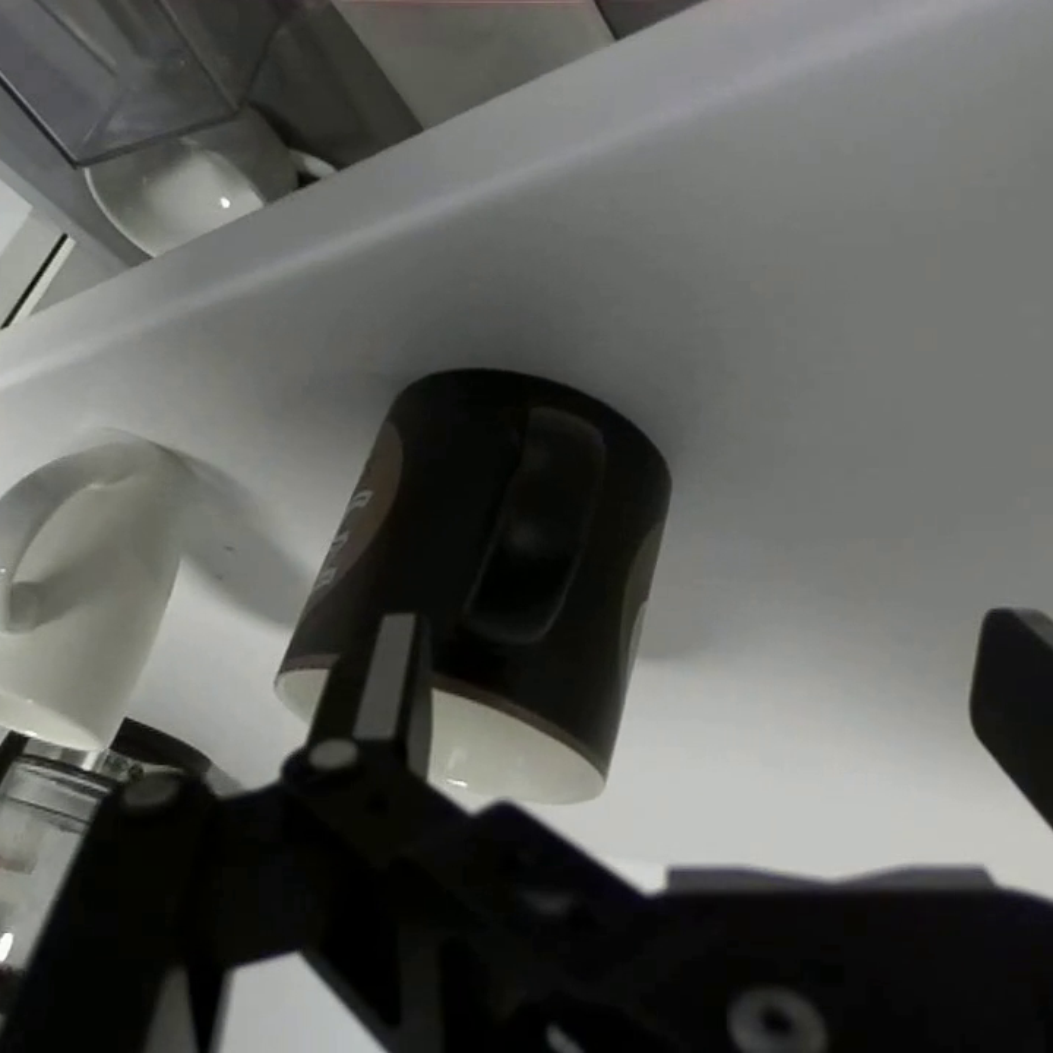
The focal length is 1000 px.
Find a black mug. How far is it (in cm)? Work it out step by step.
Position in the image: (436, 514)
Endpoints: (337, 534), (637, 626)
Size in pixels = sqrt((637 - 337)**2 + (626 - 534)**2) = 314 px
Actual size ~ 8.2 cm
Depth = focal length * actual size / size in pixels = 1000 * 8.2 / 314 = 26.1 cm
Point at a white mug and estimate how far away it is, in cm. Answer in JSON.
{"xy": [129, 606], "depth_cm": 34.0}
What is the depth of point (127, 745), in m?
0.846
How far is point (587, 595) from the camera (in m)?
0.245
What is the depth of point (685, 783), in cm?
53.1
